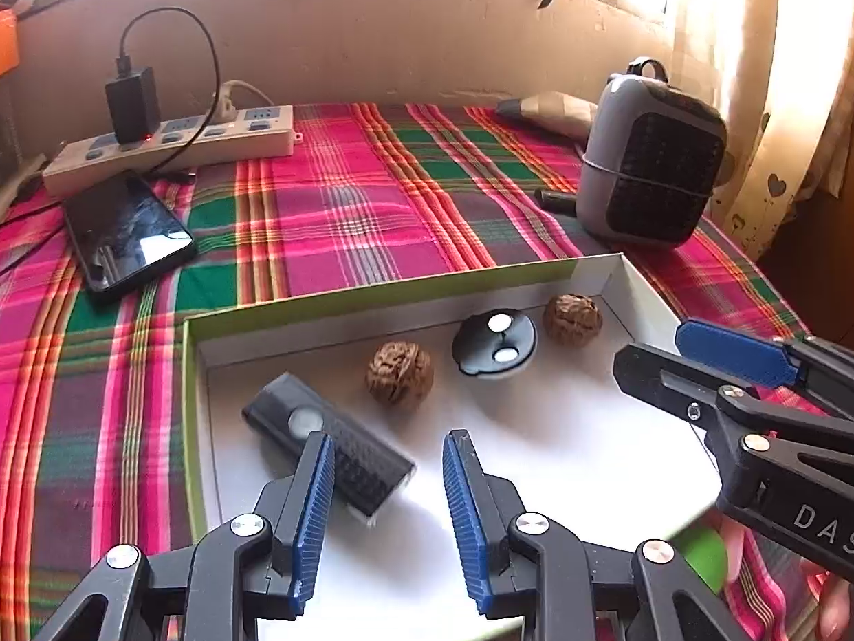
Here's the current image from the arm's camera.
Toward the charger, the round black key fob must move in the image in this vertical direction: up.
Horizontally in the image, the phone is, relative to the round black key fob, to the left.
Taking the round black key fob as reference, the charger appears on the left side in the photo.
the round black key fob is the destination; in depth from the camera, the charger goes closer
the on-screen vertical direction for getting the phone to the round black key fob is down
